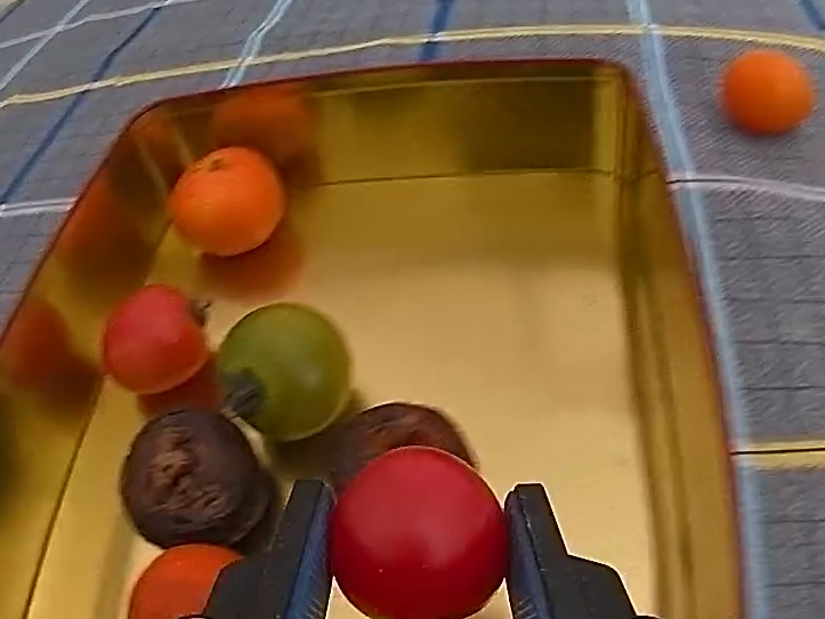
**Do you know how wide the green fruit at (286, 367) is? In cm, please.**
3.3

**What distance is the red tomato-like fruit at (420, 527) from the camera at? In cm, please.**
10.2

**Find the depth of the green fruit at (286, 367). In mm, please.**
175

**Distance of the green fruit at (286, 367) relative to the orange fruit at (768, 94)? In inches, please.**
8.0

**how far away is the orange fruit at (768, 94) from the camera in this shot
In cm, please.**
23.6

